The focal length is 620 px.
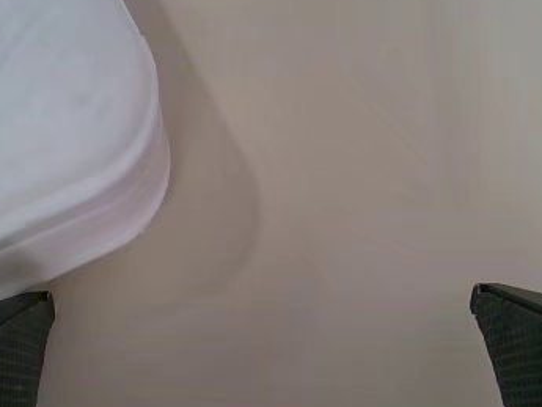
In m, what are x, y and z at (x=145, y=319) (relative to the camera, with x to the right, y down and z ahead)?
(-0.021, 0.020, 0.102)

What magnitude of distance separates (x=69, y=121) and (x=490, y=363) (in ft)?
0.25

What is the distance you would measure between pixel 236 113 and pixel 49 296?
0.05 metres

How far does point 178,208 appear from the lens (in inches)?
4.38

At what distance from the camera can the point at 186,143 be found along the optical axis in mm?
116

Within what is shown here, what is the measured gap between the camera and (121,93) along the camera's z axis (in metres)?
0.10

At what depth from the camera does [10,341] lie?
3.07 inches

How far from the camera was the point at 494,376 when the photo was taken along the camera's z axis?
10.0 centimetres

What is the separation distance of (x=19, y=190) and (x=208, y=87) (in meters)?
0.05

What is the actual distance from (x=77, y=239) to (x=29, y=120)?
0.064 feet

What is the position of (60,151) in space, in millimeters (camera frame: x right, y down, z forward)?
(-31, -8, 89)

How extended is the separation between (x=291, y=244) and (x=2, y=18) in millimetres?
62

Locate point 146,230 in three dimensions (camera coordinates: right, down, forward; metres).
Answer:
(-0.022, 0.005, 0.108)

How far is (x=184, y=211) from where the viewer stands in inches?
4.38

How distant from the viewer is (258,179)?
0.381ft

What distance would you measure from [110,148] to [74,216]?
0.01m

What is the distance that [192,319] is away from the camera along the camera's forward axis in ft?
0.34

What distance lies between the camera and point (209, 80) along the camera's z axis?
122mm
